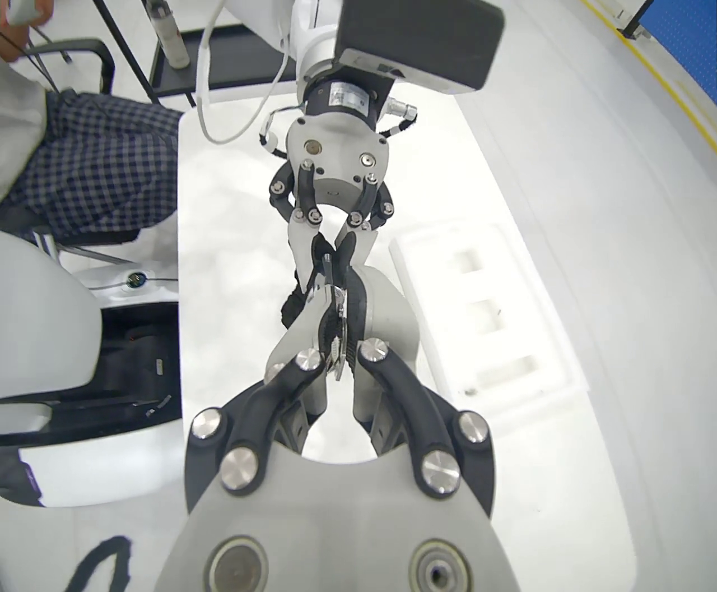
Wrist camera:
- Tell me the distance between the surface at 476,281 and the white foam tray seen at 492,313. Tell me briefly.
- Looks like 5.6 cm.
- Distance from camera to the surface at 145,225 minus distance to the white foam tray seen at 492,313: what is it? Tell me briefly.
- Depth difference is 19.4 cm.
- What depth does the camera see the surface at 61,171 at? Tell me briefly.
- Somewhere near 50.3 cm.
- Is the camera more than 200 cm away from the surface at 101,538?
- No
